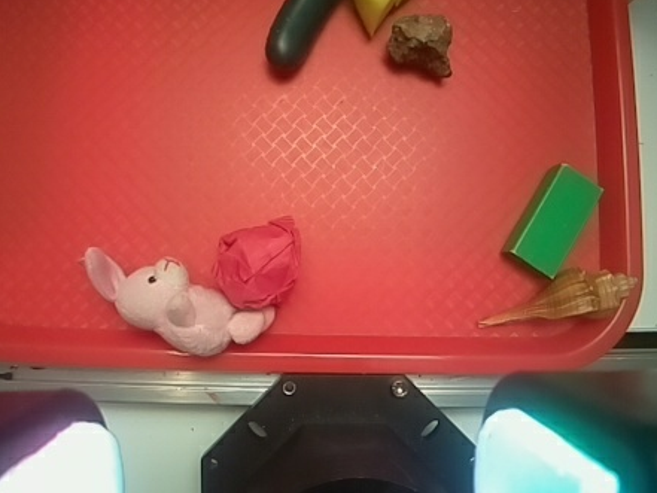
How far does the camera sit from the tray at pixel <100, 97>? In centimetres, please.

~27.7 centimetres

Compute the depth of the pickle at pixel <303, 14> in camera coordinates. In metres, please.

~0.272 metres

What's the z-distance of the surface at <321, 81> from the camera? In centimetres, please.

~28.8 centimetres

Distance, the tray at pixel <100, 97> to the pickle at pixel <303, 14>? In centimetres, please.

~12.8 centimetres

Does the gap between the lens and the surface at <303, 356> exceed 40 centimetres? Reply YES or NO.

NO

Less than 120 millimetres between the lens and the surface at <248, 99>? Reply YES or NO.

NO

